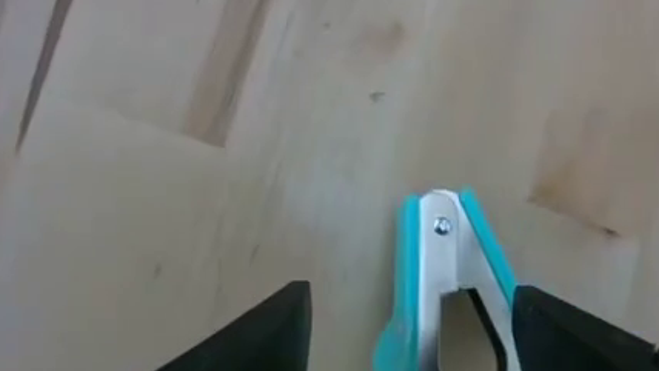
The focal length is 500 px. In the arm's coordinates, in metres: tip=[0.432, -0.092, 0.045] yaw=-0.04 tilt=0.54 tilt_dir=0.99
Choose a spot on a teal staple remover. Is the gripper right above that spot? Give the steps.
Teal staple remover: at (450, 260)
Where the gripper would land: (405, 303)
Error right in the picture ≈ 0.013 m
Error up in the picture ≈ 0.010 m
Picture right, in the arm's axes = (cos(yaw), sin(yaw)) = (cos(-0.04), sin(-0.04)) = (0.999, -0.040)
Picture up, in the arm's axes = (-sin(yaw), cos(yaw)) = (0.040, 0.999)
Move = error right · picture right + error up · picture up = 0.013 · (0.999, -0.040) + 0.010 · (0.040, 0.999) = (0.013, 0.009) m
Target = tip + move = (0.432, -0.092) + (0.013, 0.009) = (0.445, -0.083) m
Length of the move = √(0.013² + 0.009²) = 0.016 m
Lined up (within 0.02 m)? 0.016 < 0.02, so yes
